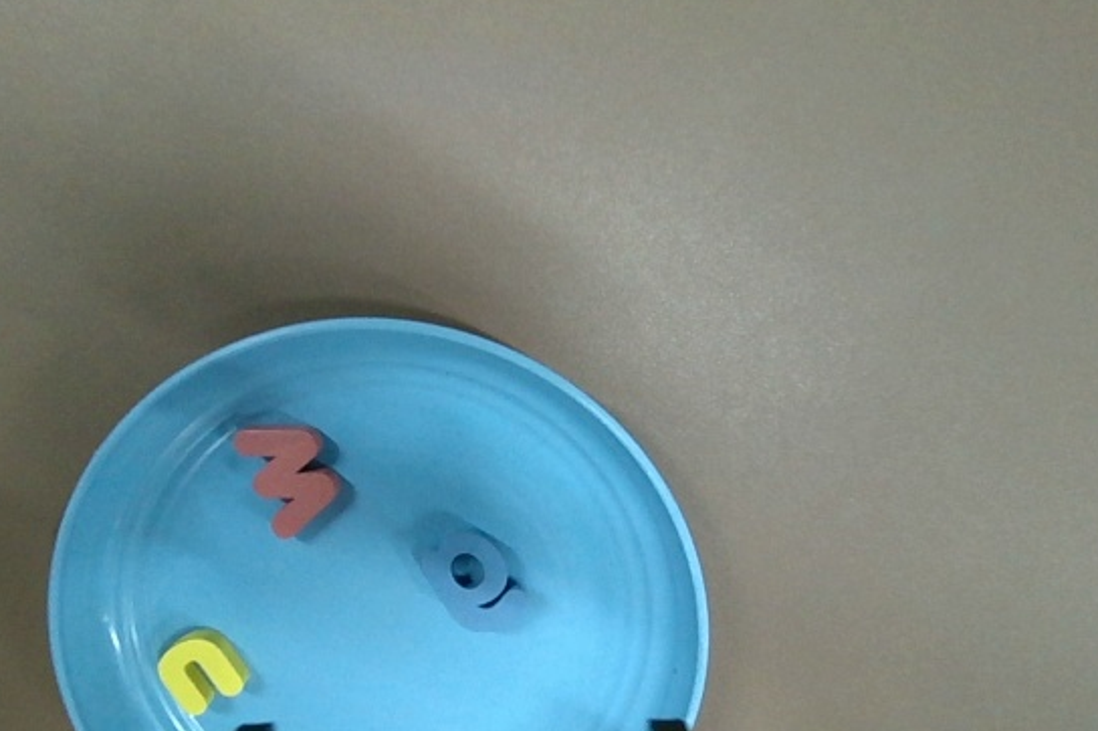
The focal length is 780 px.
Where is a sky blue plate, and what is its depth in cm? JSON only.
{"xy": [572, 477], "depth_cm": 23.6}
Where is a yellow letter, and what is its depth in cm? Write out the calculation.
Pixel: (202, 671)
Edges: (170, 691), (236, 648)
Apparent size = √((236 - 170)² + (691 - 648)²) = 79 px
True size ≈ 2.5 cm
Depth = focal length × true size / apparent size = 780 × 2.5 / 79 = 24.7 cm
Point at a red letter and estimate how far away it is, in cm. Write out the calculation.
Pixel: (287, 481)
Edges: (272, 426), (316, 519)
Apparent size = √((316 - 272)² + (519 - 426)²) = 103 px
True size ≈ 3.1 cm
Depth = focal length × true size / apparent size = 780 × 3.1 / 103 = 23.5 cm
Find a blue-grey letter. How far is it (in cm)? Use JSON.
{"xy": [465, 574], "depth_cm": 24.6}
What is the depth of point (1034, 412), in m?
0.238
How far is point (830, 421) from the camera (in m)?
0.239
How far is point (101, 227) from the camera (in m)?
0.227
